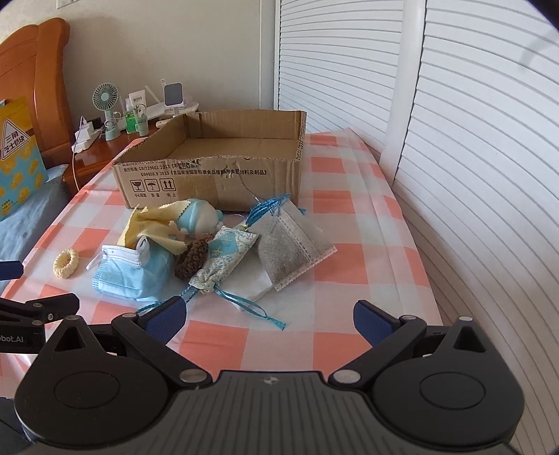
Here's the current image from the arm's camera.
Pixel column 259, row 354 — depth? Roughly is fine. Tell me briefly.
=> The camera is 8 inches from pixel column 259, row 354.
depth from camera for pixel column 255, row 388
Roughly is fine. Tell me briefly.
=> I'd say 2 inches.
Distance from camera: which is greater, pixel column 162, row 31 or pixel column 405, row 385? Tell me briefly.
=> pixel column 162, row 31
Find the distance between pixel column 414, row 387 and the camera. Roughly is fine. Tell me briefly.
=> It's about 2 inches away.
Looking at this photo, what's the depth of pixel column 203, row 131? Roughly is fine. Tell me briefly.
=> 20 inches.
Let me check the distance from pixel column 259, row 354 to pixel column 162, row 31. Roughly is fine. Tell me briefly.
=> They're about 44 inches apart.
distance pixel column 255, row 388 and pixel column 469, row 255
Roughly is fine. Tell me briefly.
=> Somewhere around 15 inches.
